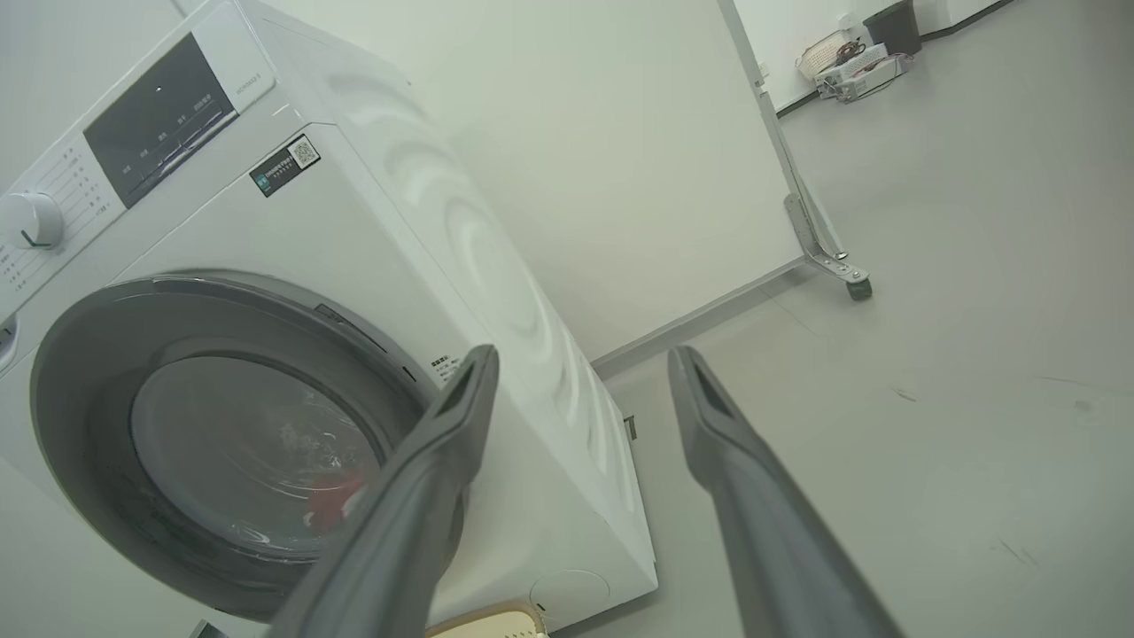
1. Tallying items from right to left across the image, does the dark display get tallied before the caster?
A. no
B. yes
A. no
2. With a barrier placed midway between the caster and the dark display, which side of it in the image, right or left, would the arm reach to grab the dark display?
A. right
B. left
B. left
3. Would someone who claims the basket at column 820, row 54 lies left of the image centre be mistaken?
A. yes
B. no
A. yes
